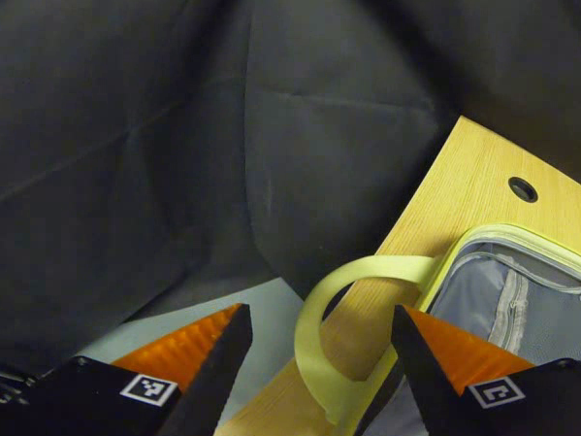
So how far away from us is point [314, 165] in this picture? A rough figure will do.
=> approx. 26 in
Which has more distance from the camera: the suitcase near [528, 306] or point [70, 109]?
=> point [70, 109]
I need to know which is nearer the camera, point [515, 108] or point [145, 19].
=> point [145, 19]
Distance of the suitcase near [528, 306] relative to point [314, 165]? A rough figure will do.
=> approx. 20 in
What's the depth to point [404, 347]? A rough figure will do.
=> approx. 5 in
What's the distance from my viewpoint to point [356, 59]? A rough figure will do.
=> approx. 19 in
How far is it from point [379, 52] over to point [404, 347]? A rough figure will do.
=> approx. 21 in
